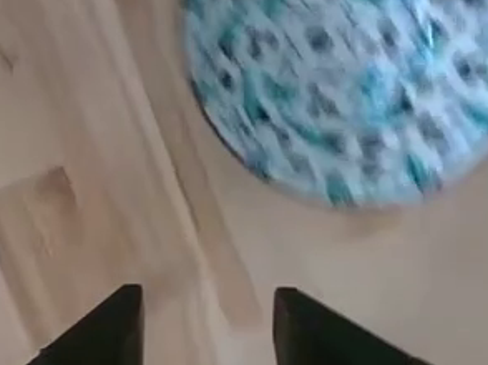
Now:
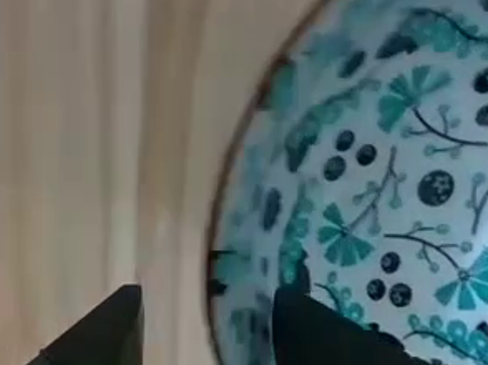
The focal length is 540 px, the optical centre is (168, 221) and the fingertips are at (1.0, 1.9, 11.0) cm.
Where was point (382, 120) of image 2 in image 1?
[265, 12]
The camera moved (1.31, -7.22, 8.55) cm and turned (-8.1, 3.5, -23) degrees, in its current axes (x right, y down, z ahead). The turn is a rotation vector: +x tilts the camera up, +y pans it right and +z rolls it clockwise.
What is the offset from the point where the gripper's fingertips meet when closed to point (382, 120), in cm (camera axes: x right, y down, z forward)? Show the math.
Same point in image 1: (265, 12)
Lens distortion: small
With the camera's turn undone = (265, 12) rotated by (8.1, -3.5, 23) degrees = (330, -23)
Shift in y = -23 - 120 = -143 px
Pixels from centre = -23 - 221 = -244 px
Depth = (focal length * move down - pixels from centre * move ahead) / shift = (540 * (-7.22) - (-244) * 8.55) / (-143) = (-3898.8 - (-2086.2)) / (-143) = -1812.6 / (-143) = 12.7 cm
Right of the camera = (x - centre x) * depth / focal length = (382 - 168) * 12.7 / 540 = 5.0 cm
Down from the camera = (y - centre y) * depth / focal length = (120 - 221) * 12.7 / 540 = -2.4 cm
From the fingertips = (right, down, depth) - fingertips = (5.0, -2.4, 12.7) - (1.0, 1.9, 11.0) = (4.0, -4.3, 1.7) cm
Between the fingers? no
